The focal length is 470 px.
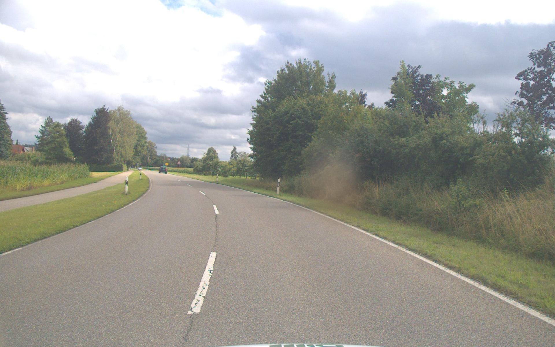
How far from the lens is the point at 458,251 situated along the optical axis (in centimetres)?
939

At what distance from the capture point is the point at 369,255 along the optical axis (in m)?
8.72

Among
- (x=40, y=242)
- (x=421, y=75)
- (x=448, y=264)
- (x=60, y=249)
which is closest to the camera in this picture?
(x=448, y=264)

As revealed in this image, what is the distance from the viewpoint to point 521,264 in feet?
27.7

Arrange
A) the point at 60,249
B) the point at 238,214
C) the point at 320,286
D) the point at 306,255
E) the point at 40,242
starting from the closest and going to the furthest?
the point at 320,286, the point at 306,255, the point at 60,249, the point at 40,242, the point at 238,214

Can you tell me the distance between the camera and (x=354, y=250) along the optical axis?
9210 millimetres

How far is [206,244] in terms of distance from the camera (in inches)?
395

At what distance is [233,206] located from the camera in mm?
20240

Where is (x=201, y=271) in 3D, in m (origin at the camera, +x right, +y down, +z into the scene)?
(-1.28, 1.51, 7.36)

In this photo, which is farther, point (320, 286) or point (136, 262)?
point (136, 262)

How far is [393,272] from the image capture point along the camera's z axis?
723 cm

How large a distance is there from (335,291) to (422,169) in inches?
493

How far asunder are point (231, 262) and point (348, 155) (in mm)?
13198

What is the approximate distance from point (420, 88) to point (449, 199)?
2587 centimetres

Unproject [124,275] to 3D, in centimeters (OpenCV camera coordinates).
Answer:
(-241, 153, 713)

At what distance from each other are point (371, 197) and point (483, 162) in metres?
6.02

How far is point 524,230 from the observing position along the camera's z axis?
9.71 m

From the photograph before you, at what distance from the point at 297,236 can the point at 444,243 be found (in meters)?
3.44

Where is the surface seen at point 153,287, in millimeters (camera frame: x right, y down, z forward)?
(-1726, 1500, 6281)

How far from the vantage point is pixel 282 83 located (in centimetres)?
4372

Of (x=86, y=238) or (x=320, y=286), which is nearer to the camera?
(x=320, y=286)

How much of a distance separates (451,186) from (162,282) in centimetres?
1121
